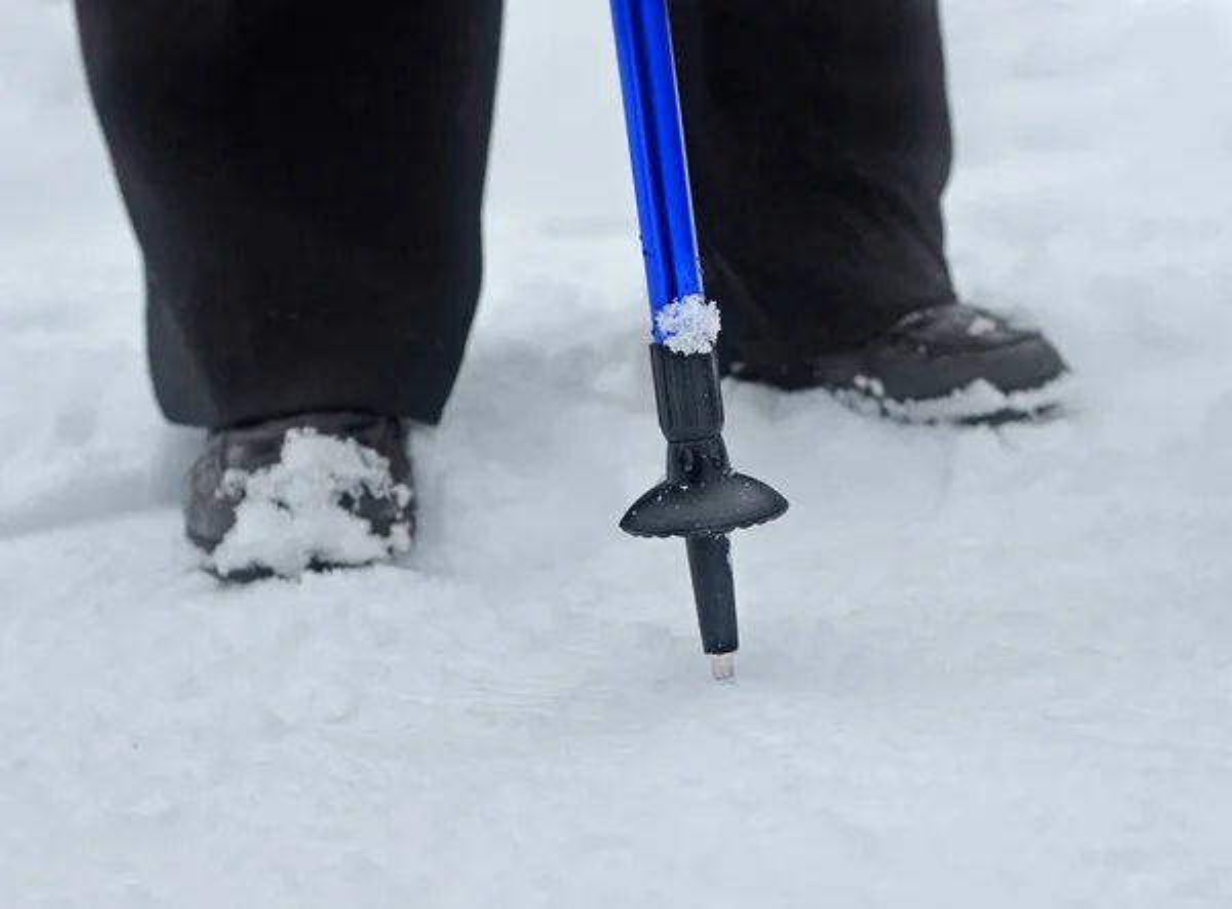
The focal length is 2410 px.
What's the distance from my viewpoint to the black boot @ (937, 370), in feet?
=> 5 feet.
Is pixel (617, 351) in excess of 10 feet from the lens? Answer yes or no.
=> No.
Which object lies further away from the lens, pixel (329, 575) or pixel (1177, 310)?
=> Pixel (1177, 310).
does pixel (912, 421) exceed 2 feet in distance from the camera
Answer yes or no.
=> Yes.
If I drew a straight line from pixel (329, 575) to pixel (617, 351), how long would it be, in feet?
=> 1 foot.
